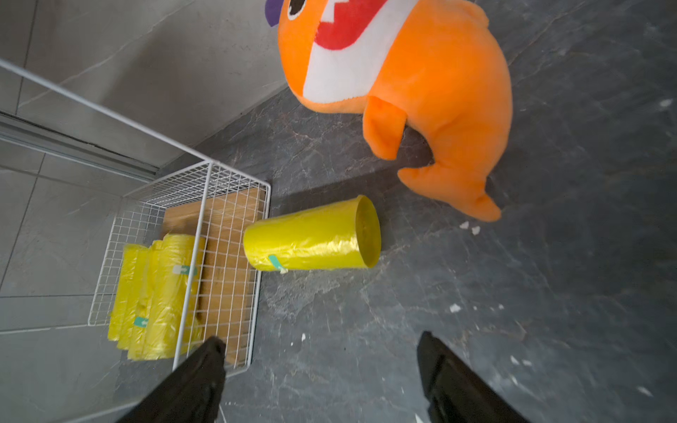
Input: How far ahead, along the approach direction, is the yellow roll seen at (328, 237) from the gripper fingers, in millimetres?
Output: I'd say 92 millimetres.
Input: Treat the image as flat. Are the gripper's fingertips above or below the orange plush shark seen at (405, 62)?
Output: The gripper's fingertips appear below the orange plush shark seen at (405, 62) in the image.
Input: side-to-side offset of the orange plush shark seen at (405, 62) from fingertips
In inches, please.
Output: Looks like 1.9 inches to the right.
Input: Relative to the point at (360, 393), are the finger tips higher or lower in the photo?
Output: In the photo, the finger tips appear higher than the point at (360, 393).
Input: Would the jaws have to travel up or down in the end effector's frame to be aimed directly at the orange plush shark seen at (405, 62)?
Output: Shift up.
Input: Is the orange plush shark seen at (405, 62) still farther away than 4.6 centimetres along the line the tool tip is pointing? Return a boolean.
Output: True
